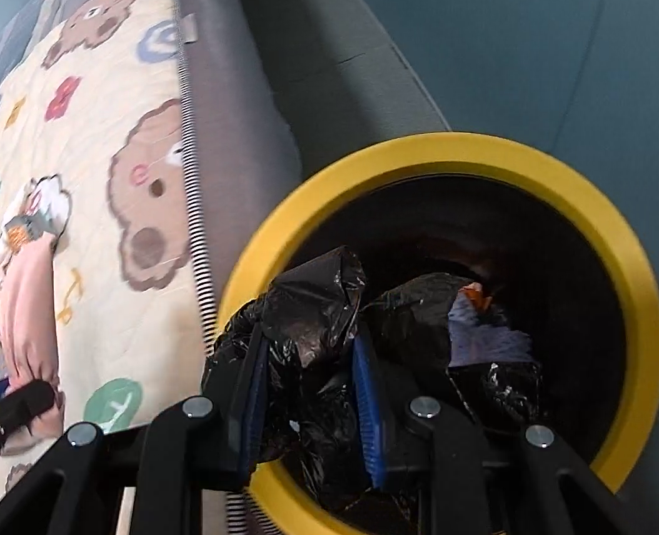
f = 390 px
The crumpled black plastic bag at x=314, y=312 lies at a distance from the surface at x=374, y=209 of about 15 centimetres.
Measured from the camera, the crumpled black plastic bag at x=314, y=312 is 11 centimetres away.
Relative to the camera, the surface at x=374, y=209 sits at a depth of 25 centimetres.
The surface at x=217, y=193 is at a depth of 34 centimetres.
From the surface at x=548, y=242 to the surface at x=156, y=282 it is 30 centimetres.
